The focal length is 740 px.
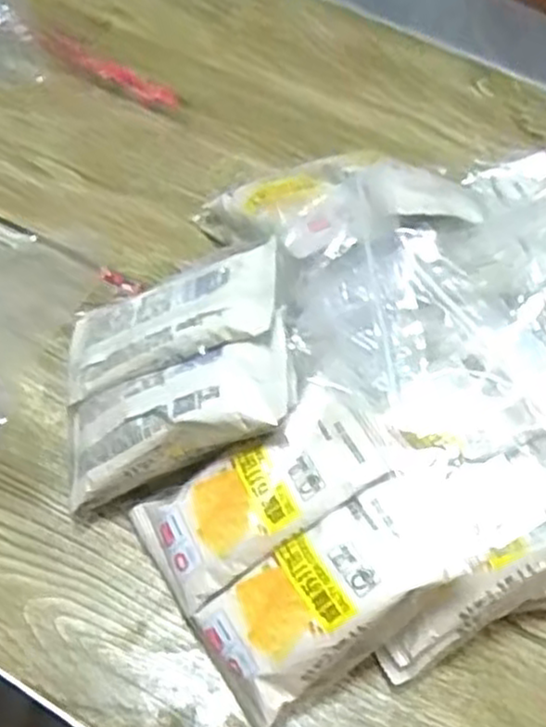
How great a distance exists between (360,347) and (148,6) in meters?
0.405

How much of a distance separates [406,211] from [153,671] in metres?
0.264

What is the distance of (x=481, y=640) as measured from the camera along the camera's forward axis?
352 millimetres

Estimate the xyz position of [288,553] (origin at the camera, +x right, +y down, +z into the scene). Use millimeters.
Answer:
(7, 86, 324)

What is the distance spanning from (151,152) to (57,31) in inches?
5.76

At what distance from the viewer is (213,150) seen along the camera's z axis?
21.52 inches

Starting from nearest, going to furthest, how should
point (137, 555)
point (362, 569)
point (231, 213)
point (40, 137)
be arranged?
point (362, 569) → point (137, 555) → point (231, 213) → point (40, 137)

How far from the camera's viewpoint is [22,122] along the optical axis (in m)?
0.557

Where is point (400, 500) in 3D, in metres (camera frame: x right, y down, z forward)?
(0.056, 0.061, 0.318)

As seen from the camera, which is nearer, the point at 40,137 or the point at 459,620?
the point at 459,620

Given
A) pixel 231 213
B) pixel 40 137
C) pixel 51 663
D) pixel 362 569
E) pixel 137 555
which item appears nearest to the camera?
pixel 362 569

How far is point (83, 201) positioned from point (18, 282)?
0.086 m

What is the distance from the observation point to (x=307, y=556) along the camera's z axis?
0.319 m

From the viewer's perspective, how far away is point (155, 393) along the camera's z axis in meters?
0.366

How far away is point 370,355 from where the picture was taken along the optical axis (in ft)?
1.131

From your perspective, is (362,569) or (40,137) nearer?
(362,569)

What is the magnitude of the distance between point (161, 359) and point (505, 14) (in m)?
1.880

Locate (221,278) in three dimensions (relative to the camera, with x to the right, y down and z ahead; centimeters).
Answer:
(-2.7, -4.1, 39.0)

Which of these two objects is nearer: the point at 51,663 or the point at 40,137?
the point at 51,663

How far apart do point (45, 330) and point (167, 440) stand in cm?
13.8

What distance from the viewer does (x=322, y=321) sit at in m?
0.368

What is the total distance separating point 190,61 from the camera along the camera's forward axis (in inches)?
23.55

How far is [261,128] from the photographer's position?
56.6cm
